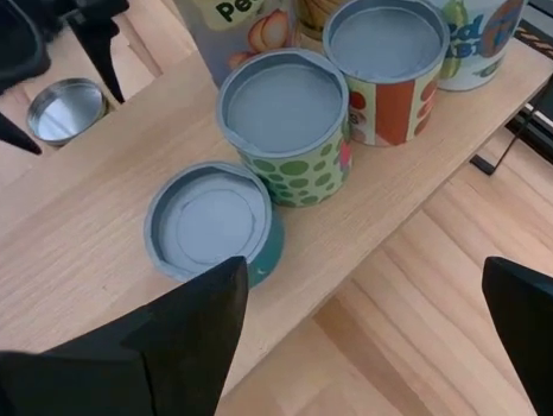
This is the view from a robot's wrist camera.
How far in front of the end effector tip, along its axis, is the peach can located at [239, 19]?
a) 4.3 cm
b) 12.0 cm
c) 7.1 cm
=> b)
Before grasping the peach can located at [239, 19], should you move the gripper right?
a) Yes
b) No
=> b)
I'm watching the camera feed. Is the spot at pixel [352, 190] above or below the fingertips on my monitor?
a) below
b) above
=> b)
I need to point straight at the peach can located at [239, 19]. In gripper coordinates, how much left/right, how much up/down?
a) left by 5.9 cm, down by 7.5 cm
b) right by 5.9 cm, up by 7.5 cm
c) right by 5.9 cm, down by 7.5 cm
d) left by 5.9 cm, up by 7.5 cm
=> d)
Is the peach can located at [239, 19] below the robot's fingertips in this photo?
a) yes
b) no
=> b)
